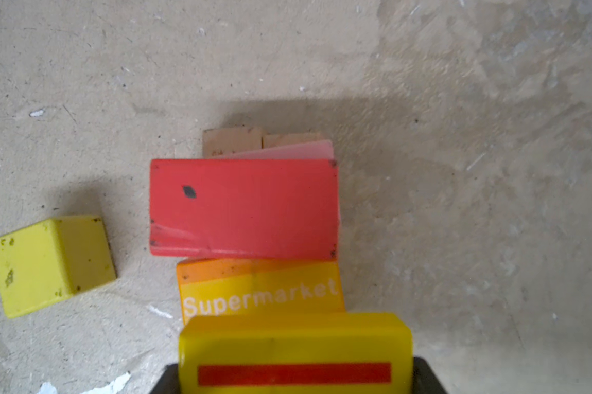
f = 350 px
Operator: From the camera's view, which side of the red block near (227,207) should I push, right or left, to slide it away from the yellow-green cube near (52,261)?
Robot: left
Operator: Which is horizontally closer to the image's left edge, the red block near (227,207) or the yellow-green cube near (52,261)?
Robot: the yellow-green cube
